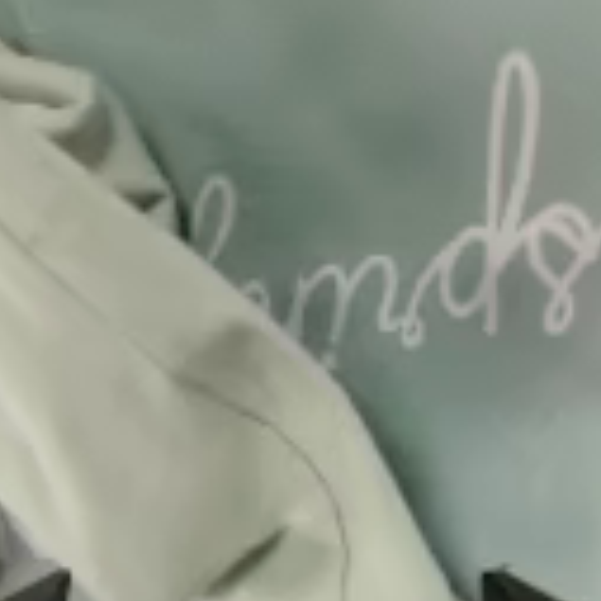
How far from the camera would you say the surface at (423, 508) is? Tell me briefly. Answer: About 9.3 inches.
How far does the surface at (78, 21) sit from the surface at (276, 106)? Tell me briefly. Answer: They're about 2.1 inches apart.
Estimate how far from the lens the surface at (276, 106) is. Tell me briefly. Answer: Roughly 8.6 inches from the viewpoint.
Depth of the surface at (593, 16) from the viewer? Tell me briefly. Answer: 7.0 inches.
